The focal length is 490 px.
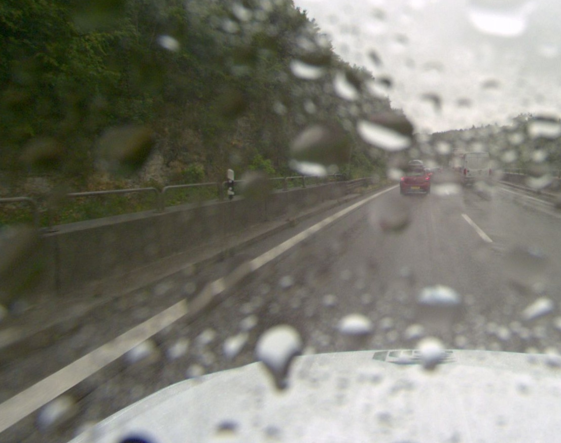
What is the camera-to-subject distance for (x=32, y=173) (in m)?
23.0

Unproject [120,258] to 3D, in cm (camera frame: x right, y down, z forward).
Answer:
(-199, 44, 743)

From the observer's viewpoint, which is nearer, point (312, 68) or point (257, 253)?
point (257, 253)

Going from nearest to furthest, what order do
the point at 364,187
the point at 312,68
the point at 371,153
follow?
the point at 364,187 < the point at 312,68 < the point at 371,153

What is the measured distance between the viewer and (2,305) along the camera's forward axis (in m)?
5.57

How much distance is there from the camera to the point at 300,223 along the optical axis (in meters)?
13.9

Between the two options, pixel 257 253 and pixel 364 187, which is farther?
pixel 364 187

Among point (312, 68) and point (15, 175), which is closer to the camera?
point (15, 175)

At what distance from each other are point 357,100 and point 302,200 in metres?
59.1

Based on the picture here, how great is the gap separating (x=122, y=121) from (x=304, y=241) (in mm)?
17709

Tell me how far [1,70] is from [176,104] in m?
7.83

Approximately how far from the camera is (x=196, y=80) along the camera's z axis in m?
29.1

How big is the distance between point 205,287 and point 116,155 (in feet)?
64.2

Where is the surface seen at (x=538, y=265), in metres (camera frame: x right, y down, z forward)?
(3.76, 0.69, 6.63)

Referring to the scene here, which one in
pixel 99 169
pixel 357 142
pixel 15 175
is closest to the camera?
pixel 15 175

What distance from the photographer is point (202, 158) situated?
28613 mm

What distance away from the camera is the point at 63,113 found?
24.8 metres

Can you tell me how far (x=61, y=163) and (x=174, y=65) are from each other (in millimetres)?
10273

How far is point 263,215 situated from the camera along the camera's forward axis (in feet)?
43.2

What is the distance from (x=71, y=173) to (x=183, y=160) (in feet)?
19.2

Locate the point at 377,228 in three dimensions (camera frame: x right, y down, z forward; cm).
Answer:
(247, 20, 1223)

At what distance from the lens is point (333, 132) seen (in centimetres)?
4605

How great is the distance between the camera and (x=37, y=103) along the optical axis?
2351cm
